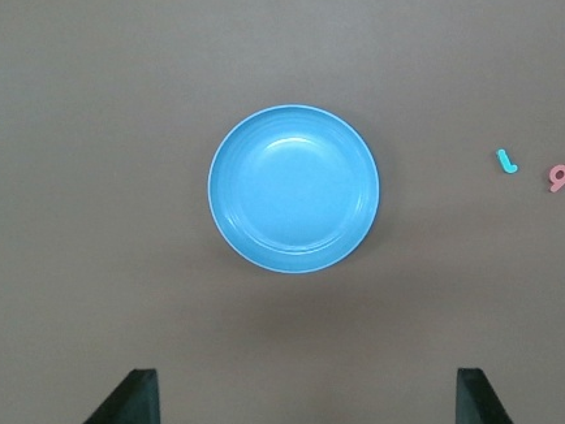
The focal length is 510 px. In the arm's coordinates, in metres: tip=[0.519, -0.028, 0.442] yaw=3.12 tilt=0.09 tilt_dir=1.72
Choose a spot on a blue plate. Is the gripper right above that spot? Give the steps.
Blue plate: pixel (292, 182)
Going straight down, the gripper lands at: (326, 174)
Offset right in the picture ≈ -0.041 m
Offset up in the picture ≈ -0.009 m
Picture right, in the arm's axes = (cos(yaw), sin(yaw)) = (cos(3.12), sin(3.12)) = (-1.000, 0.022)
Picture up, in the arm's axes = (-sin(yaw), cos(yaw)) = (-0.022, -1.000)
Move = offset right × picture right + offset up × picture up = -0.041 × (-1.000, 0.022) + (-0.009) × (-0.022, -1.000) = (0.041, 0.008) m
New position = tip + move = (0.519, -0.028) + (0.041, 0.008) = (0.560, -0.020) m
Distance to move = √(0.041² + 0.008²) = 0.042 m
Lined up (within 0.02 m)? 0.042 ≥ 0.02, so no
